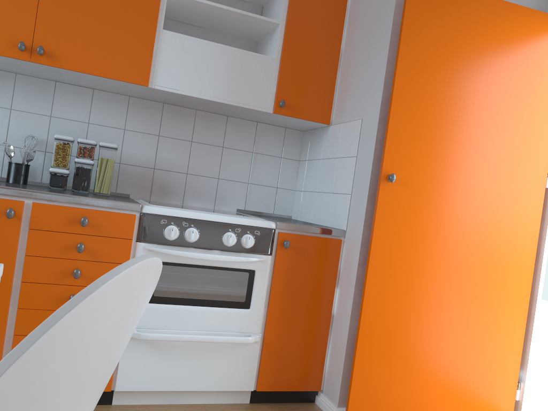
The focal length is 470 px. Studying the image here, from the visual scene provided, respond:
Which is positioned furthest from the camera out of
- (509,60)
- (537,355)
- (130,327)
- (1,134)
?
(537,355)

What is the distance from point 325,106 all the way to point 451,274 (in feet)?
3.56

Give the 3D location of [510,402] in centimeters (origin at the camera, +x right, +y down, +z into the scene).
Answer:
(121, 98, 229)

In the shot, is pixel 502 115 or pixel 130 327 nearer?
pixel 130 327

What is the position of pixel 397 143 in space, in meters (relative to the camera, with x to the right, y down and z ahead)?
(0.61, -0.25, 2.09)

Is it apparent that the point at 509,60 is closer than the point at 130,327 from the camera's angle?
No

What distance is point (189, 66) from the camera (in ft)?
7.69

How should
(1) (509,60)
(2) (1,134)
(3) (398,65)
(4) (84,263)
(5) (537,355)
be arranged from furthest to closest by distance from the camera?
(5) (537,355) → (2) (1,134) → (1) (509,60) → (3) (398,65) → (4) (84,263)

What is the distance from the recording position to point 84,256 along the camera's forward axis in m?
1.92

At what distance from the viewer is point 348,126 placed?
2423 mm

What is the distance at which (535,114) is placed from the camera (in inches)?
89.0

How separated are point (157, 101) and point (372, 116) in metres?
1.19

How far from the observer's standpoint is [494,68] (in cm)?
220

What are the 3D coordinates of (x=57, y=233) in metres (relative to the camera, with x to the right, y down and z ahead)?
(-0.80, 0.13, 1.88)

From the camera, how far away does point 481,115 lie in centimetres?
219

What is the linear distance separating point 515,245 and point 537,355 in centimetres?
767

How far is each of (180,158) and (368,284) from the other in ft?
4.17

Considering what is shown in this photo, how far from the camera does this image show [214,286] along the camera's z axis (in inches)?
83.1

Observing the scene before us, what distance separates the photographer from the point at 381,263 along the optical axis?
6.85 ft

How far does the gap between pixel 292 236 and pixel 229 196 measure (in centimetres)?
70

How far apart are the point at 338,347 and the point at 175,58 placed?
1597 millimetres

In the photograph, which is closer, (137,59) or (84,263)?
(84,263)

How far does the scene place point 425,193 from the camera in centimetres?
213
